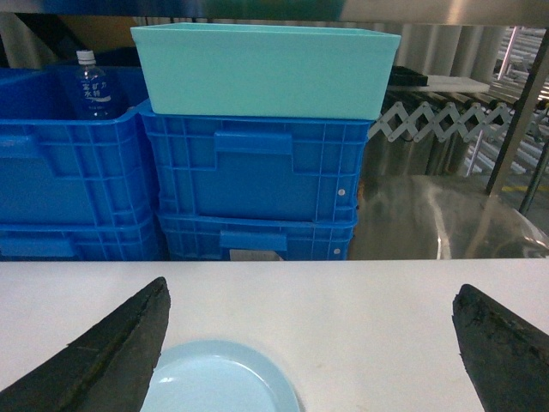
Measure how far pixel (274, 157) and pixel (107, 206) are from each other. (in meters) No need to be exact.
It comes to 0.24 metres.
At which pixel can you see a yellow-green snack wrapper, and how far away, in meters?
I can't answer that: there isn't a yellow-green snack wrapper in the photo.
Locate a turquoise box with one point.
(262, 69)
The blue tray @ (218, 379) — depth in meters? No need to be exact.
Estimated at 0.35 metres.
